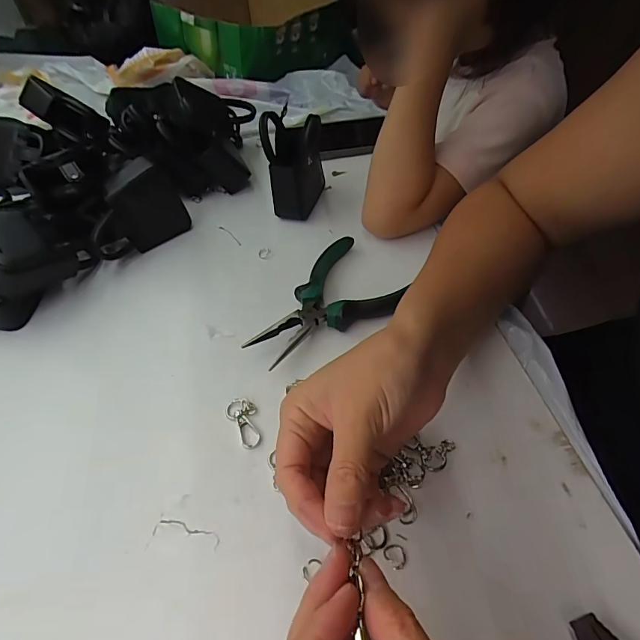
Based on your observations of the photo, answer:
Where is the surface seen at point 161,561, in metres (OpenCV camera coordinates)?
(-0.092, 0.140, 0.247)

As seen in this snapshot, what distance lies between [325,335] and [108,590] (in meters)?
0.213

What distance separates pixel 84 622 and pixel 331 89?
0.664 meters

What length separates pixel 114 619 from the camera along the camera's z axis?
0.754ft

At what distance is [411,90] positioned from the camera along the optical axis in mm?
363

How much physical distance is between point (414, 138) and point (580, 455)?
28.7cm

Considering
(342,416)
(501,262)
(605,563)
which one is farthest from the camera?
(501,262)

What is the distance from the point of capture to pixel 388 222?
41.9 centimetres

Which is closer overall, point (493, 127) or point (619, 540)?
point (619, 540)

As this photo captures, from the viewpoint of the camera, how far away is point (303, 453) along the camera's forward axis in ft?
0.714

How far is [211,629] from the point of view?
226 millimetres

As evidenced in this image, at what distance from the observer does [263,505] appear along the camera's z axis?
0.265 meters

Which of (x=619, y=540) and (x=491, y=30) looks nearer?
(x=619, y=540)

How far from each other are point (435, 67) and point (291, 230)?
0.645 feet

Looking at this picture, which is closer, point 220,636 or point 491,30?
point 220,636

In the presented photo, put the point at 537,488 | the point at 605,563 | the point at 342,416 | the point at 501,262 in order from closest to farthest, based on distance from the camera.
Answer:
the point at 342,416
the point at 605,563
the point at 537,488
the point at 501,262

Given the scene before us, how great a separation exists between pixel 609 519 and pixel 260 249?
344mm

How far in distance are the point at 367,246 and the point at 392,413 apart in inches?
9.41

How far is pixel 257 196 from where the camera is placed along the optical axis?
48.6cm

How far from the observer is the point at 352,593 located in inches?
6.28

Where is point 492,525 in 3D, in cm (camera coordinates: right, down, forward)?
(10.2, 12.0, 24.9)

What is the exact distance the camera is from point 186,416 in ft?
1.007

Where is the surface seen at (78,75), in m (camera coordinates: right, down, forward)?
(-0.412, -0.417, 0.722)
